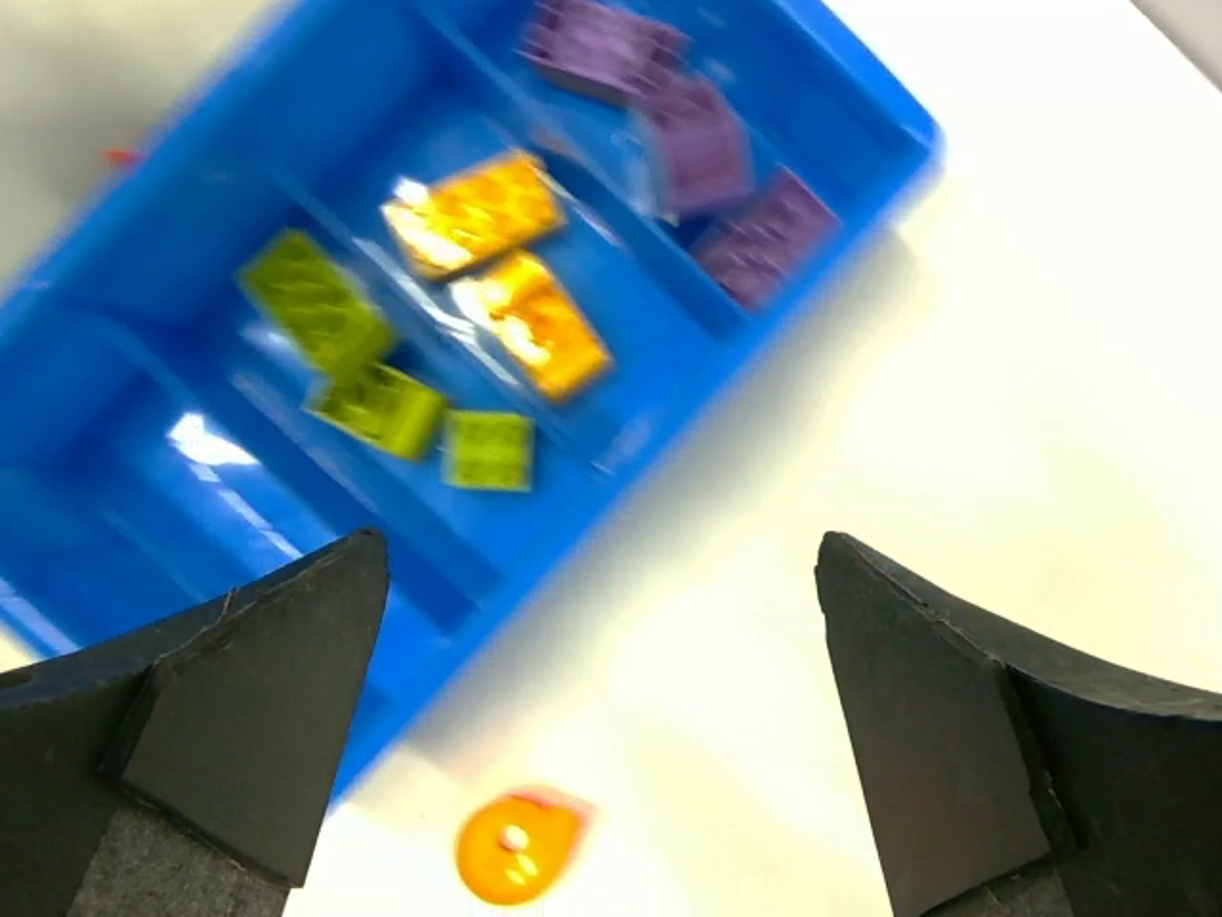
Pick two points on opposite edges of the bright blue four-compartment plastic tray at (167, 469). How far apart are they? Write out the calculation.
Actual size: about 19.4 cm
Opposite edges: (196, 104), (610, 502)
Size in pixels = sqrt((610 - 196)^2 + (502 - 104)^2) = 574 px
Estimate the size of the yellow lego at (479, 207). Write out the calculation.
Actual size: about 6.6 cm
Opposite edges: (399, 242), (543, 180)
Size in pixels = sqrt((543 - 399)^2 + (242 - 180)^2) = 157 px
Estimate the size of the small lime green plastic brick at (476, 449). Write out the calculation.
Actual size: about 3.7 cm
Opposite edges: (444, 448), (532, 453)
Size in pixels = sqrt((532 - 444)^2 + (453 - 448)^2) = 88 px
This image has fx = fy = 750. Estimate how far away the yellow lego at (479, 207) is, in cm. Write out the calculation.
Depth = focal length * actual size / size in pixels = 750 * 6.6 / 157 = 31.5 cm
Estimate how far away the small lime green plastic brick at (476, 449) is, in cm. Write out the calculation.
Depth = focal length * actual size / size in pixels = 750 * 3.7 / 88 = 31.5 cm
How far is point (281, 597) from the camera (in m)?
0.107
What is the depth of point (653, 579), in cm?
34.3
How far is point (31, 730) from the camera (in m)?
0.062
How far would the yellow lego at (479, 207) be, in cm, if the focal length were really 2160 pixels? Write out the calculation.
Depth = focal length * actual size / size in pixels = 2160 * 6.6 / 157 = 90.8 cm
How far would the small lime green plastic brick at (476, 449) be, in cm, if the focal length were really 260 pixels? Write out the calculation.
Depth = focal length * actual size / size in pixels = 260 * 3.7 / 88 = 10.9 cm
